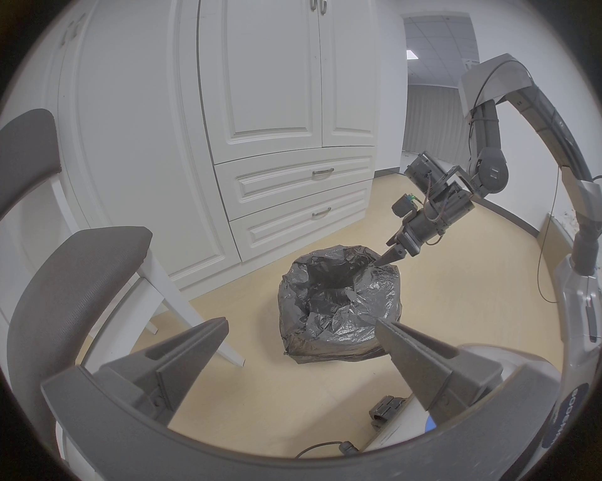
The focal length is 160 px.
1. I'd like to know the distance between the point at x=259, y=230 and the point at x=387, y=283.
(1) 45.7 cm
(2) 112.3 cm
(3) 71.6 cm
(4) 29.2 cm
(1)
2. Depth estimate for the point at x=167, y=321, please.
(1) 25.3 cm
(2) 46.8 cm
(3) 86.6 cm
(2)
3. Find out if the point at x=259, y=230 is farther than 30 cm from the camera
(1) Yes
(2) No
(1)
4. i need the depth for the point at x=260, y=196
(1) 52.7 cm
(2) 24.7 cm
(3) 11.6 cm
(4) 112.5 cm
(1)
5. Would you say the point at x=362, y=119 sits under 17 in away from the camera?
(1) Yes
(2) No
(2)
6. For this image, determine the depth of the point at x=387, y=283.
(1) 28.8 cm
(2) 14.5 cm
(1)
